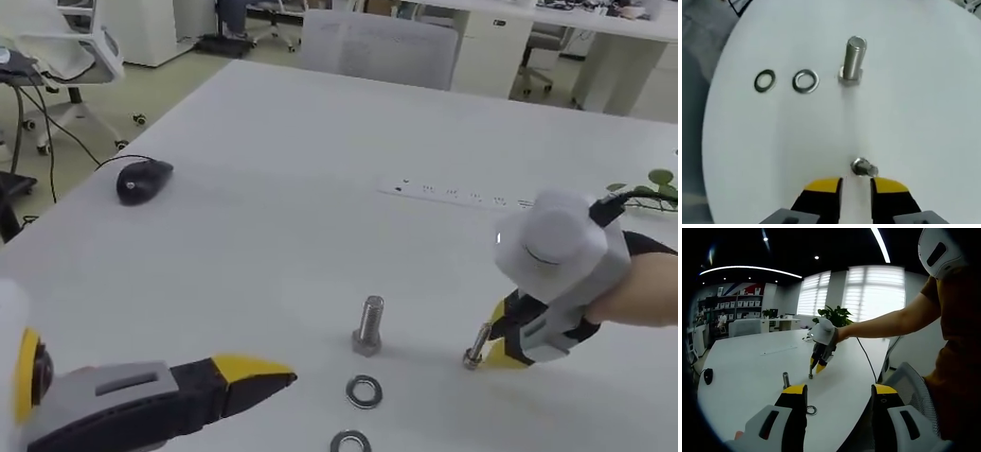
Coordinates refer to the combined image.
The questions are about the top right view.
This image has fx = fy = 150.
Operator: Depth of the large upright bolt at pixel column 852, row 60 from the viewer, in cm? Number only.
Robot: 14.4
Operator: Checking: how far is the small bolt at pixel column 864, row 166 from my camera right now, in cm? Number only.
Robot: 15.2
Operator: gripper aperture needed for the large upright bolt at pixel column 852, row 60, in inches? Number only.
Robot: 0.7
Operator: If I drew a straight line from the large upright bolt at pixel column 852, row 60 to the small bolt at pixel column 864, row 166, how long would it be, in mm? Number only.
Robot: 114
